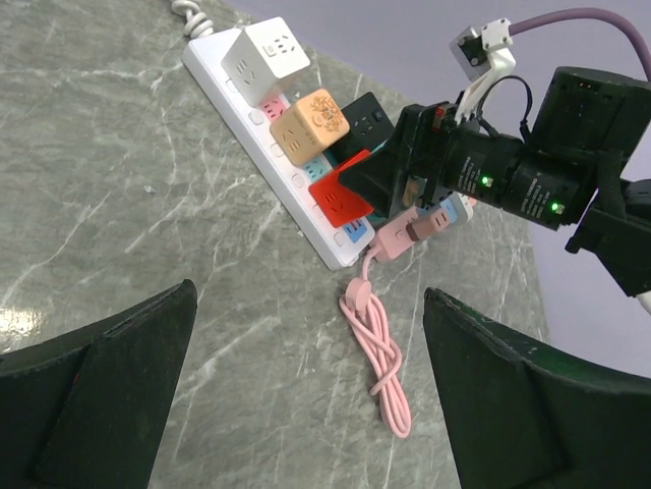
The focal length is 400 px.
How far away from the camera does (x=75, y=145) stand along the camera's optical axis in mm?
353

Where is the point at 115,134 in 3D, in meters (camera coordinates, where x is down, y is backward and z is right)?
(-0.107, -0.376, -0.199)

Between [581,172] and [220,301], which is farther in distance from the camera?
[220,301]

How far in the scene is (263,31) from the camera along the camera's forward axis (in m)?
0.40

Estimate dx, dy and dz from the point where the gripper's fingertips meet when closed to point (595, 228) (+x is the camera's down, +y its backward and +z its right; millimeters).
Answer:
(-31, -133, 201)

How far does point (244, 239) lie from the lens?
1.420 feet

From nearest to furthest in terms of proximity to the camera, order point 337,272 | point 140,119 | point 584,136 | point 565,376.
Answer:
point 565,376 < point 584,136 < point 140,119 < point 337,272

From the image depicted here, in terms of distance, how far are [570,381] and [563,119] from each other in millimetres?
279

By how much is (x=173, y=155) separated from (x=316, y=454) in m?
0.35

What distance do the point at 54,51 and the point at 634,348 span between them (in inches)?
37.13

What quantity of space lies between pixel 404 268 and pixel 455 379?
474mm

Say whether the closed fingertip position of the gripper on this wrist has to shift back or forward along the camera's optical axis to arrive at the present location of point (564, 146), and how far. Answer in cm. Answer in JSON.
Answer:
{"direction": "forward", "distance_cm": 14.4}

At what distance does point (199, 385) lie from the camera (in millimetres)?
366

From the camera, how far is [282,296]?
44.3cm

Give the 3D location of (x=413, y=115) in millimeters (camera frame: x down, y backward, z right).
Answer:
(-104, -314, 71)

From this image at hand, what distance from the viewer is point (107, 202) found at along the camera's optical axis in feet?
1.17

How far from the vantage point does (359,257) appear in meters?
0.53

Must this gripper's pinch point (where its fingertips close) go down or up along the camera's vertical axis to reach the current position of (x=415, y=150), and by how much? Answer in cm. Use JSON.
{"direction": "up", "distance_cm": 9.9}

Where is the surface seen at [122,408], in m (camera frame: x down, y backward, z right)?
(0.040, -0.097, -0.050)

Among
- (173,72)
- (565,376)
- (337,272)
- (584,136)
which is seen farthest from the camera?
(337,272)

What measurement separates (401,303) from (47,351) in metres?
0.51

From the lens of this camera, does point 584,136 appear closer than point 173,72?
Yes

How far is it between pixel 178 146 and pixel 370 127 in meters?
0.22

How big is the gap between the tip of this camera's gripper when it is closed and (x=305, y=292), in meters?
0.32

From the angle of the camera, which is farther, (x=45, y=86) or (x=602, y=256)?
(x=45, y=86)

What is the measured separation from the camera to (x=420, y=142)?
332mm

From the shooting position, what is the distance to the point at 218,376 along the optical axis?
0.38 m
